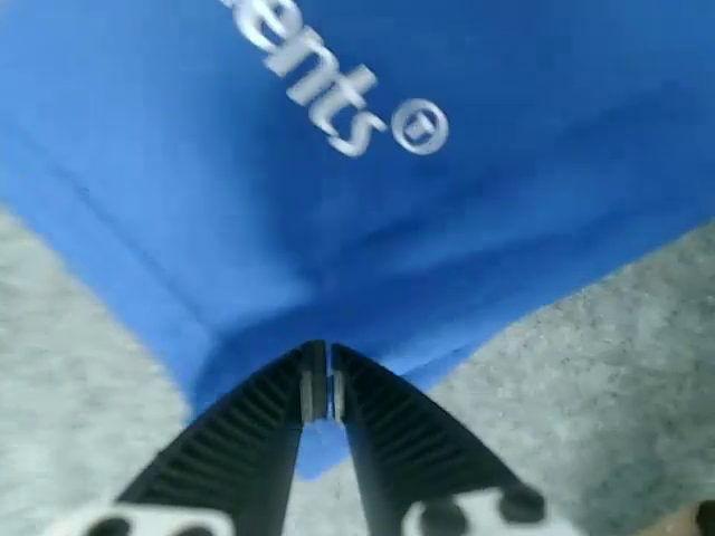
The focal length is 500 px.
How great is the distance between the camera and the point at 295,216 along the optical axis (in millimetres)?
142

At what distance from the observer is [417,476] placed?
8.5 centimetres

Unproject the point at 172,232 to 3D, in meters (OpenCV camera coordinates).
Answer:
(-0.053, -0.010, 0.145)

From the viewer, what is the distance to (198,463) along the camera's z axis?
87 millimetres

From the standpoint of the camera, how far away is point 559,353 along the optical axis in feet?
0.501

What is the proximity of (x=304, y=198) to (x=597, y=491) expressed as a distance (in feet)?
0.440

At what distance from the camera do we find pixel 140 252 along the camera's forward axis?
14.8cm

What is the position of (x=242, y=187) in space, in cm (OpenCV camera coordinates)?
(-3.1, -2.3, 14.0)

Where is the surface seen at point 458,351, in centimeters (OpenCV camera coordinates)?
(3.1, 2.5, 15.2)

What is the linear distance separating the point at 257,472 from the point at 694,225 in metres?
0.129

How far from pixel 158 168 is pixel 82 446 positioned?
0.330 feet

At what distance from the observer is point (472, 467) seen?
86 mm

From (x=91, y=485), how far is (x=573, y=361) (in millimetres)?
167

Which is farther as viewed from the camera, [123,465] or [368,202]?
[123,465]

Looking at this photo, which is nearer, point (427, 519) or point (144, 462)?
point (427, 519)

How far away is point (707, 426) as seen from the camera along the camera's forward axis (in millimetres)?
158

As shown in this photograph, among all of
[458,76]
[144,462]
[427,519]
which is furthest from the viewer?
[144,462]

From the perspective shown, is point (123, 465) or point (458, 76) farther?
point (123, 465)

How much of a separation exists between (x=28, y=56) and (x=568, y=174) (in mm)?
145

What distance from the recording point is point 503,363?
15.4cm

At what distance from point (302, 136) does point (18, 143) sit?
7.8 centimetres

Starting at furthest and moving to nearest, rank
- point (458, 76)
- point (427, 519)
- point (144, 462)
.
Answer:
point (144, 462)
point (458, 76)
point (427, 519)

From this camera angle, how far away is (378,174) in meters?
0.137
